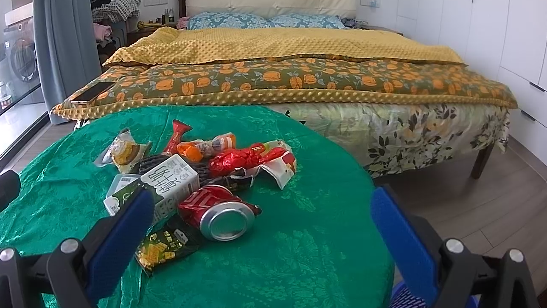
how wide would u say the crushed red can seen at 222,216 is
I'd estimate 8.1 centimetres.
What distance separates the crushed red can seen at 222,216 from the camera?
I'd say 27.9 centimetres.
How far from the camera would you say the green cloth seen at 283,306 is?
22.0 centimetres or so.
